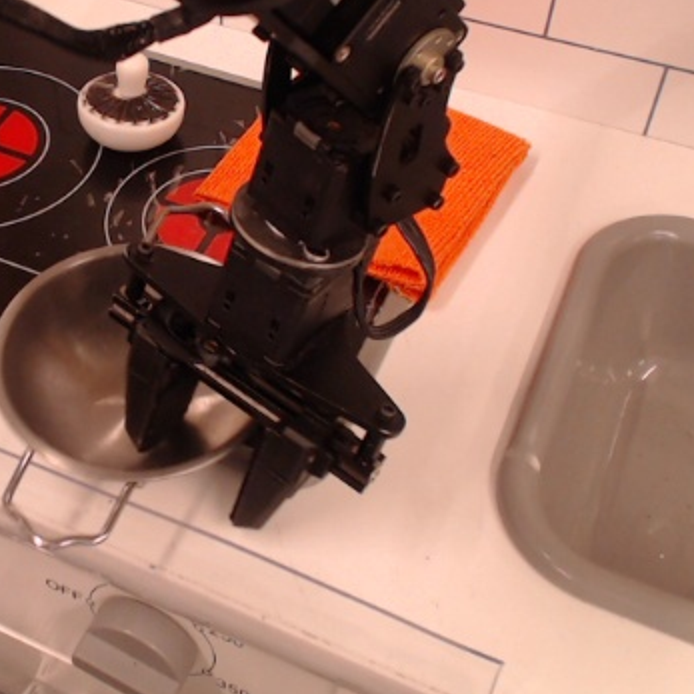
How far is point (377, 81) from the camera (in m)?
0.289
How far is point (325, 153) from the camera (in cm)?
31.6
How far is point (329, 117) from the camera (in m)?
0.324
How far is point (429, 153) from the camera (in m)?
0.322
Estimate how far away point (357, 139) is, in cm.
31.9
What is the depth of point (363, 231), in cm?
34.6
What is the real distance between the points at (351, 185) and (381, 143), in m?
0.022
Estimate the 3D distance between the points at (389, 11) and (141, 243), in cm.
14.2
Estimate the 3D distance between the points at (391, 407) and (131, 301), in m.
0.092
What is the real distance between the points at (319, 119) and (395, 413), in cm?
9.5
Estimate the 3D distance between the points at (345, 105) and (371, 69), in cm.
4.7
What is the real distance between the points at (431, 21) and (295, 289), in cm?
9.0
